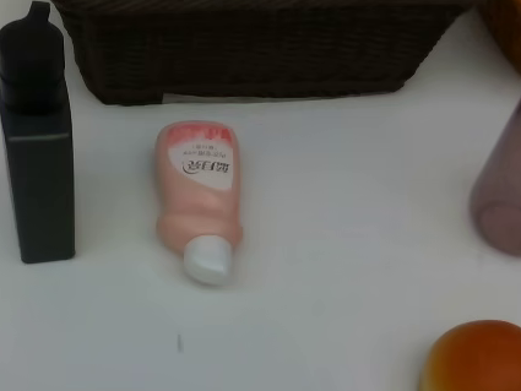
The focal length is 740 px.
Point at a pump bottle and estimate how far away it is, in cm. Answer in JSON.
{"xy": [36, 155], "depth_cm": 37.4}
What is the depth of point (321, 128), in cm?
53.2
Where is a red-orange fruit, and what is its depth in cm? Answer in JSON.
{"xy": [481, 363], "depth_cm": 36.6}
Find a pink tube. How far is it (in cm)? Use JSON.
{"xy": [201, 199], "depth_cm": 44.5}
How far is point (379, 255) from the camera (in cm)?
46.9
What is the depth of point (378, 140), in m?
0.53
